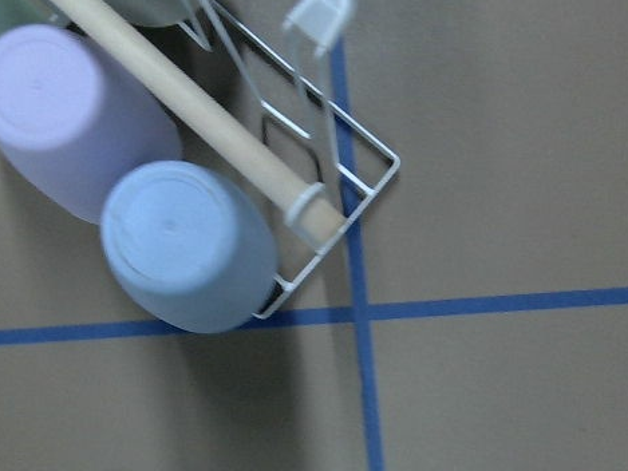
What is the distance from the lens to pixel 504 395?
15.10 inches

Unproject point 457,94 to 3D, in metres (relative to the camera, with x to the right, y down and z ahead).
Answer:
(0.090, -0.089, 0.397)

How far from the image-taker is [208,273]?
10.03 inches

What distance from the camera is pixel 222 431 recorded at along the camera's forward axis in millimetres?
390

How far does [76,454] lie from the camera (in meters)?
0.393

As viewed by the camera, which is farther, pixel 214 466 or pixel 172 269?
pixel 214 466

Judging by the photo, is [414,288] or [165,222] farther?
[414,288]

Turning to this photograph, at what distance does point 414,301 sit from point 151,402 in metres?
0.181

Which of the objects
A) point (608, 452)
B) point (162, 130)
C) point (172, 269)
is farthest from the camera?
point (608, 452)

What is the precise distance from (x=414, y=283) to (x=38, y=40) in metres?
0.249

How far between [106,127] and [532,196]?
258mm

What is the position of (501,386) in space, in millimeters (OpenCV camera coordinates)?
(116, 94, 384)

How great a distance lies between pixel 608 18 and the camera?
1.301 feet

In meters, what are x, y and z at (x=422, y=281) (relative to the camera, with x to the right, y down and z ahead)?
(0.068, 0.029, 0.391)

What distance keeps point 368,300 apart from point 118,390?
0.173 m

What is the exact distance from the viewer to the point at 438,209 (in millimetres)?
393

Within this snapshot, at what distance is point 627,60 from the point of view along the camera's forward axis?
1.294 ft

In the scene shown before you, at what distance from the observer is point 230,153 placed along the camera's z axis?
23.1 cm

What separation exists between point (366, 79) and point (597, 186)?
15.9cm

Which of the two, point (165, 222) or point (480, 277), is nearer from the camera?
point (165, 222)

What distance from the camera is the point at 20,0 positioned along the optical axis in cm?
30.1

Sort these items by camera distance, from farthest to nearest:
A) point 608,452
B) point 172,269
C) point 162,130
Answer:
point 608,452
point 162,130
point 172,269

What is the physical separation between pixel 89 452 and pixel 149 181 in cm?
23.1
